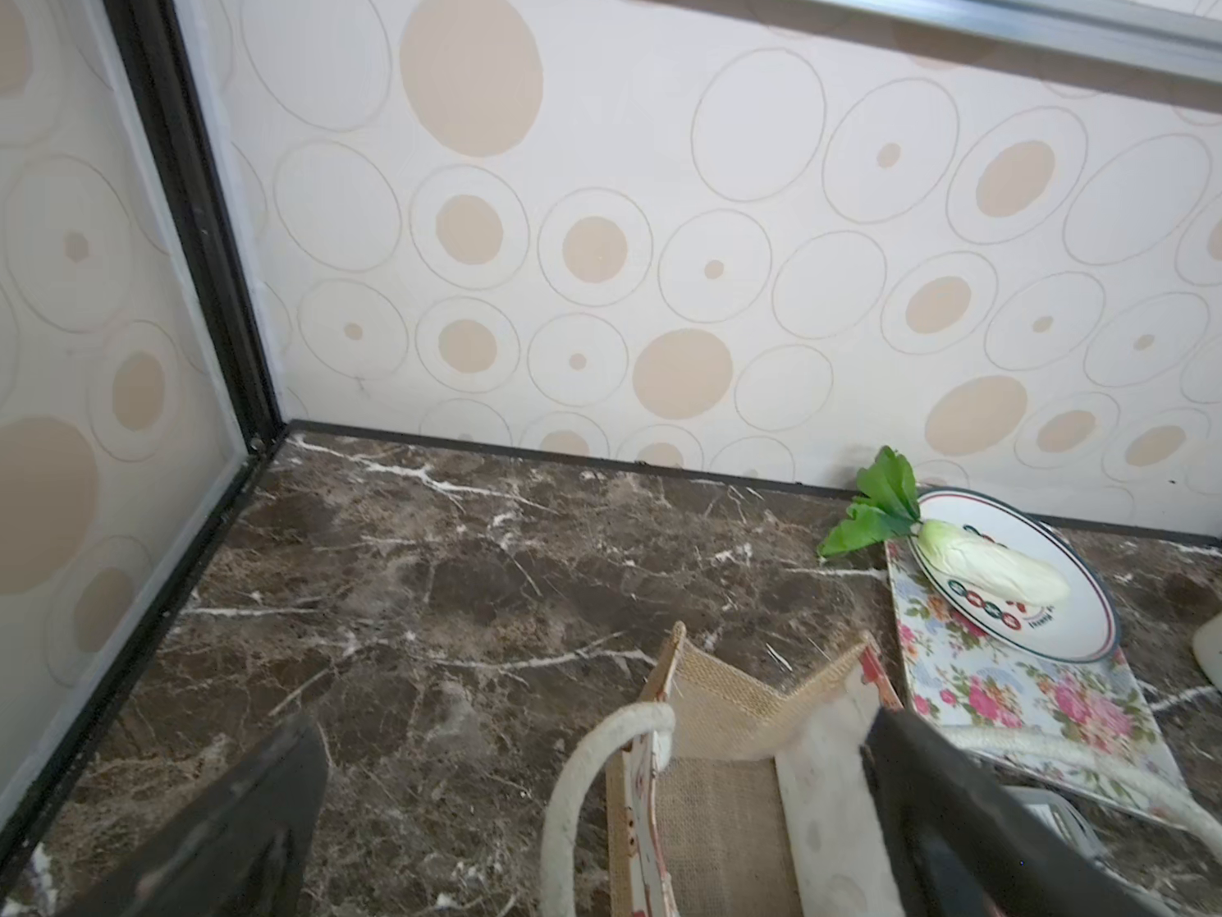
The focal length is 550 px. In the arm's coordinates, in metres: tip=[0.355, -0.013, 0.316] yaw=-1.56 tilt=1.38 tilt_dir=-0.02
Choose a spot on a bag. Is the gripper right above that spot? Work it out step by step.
Bag: at (717, 792)
Spot straight below the gripper: (537, 906)
Gap right in the image ≈ 0.134 m
Gap up in the image ≈ 0.108 m
Image right, in the arm's axes = (cos(yaw), sin(yaw)) = (cos(-1.56), sin(-1.56)) = (0.011, -1.000)
Image up, in the arm's axes = (-sin(yaw), cos(yaw)) = (1.000, 0.011)
Move = gap right × image right + gap up × image up = 0.134 × (0.011, -1.000) + 0.108 × (1.000, 0.011) = (0.109, -0.133) m
Goal = tip + move = (0.355, -0.013) + (0.109, -0.133) = (0.464, -0.146) m
Distance to move = √(0.109² + (-0.133)²) = 0.172 m
Lined up (within 0.02 m)? 0.172 ≥ 0.02, so no
